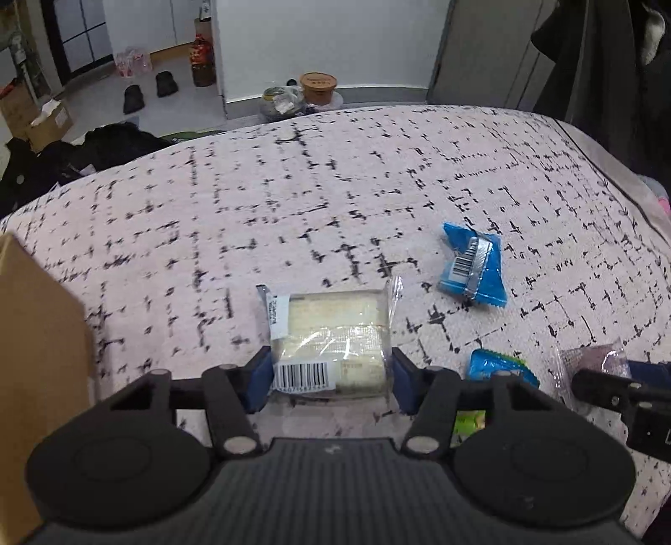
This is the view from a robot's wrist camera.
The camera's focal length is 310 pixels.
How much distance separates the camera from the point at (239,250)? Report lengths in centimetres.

roughly 20.5 cm

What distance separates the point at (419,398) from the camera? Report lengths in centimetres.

roughly 9.8 cm

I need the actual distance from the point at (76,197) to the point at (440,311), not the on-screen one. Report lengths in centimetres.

roughly 33.5 cm

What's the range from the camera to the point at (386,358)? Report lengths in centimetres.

roughly 13.8 cm

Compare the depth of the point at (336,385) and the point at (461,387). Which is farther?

the point at (336,385)

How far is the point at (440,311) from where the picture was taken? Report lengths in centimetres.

roughly 18.6 cm

